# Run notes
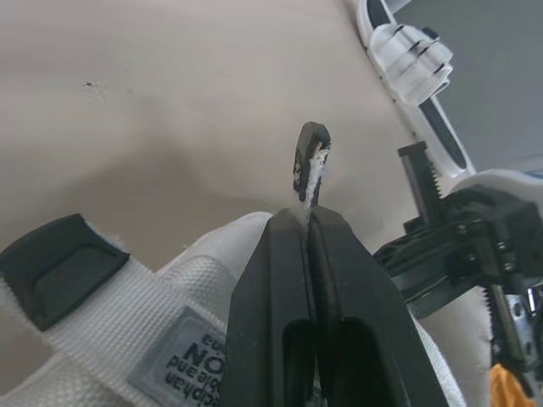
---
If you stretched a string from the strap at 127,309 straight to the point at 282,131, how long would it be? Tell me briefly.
I'd say 145 millimetres.
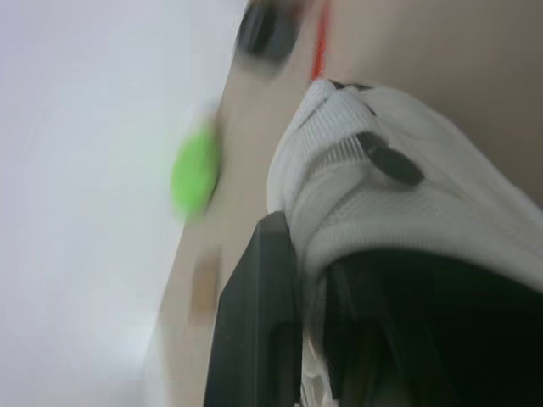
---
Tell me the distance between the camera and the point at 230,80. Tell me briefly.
Around 426 millimetres.
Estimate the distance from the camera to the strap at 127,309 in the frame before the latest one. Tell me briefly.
About 71 millimetres.
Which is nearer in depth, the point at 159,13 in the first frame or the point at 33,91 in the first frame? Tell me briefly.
Closer: the point at 33,91 in the first frame
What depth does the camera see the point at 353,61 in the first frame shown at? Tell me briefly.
I'd estimate 353 millimetres.
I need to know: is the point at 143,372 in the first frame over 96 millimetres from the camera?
no
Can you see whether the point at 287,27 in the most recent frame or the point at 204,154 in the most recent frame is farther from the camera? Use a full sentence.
The point at 204,154 in the most recent frame is farther.
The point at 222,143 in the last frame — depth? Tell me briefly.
421 millimetres or so.
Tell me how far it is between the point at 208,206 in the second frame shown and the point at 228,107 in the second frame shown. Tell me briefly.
Around 131 millimetres.
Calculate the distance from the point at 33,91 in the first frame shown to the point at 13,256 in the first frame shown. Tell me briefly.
roughly 63 millimetres
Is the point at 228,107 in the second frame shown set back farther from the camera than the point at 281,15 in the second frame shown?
yes
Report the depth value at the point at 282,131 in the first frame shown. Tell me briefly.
Roughly 196 millimetres from the viewpoint.
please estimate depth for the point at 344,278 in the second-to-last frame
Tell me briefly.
That's 63 millimetres.
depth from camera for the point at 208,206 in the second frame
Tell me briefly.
419 millimetres.
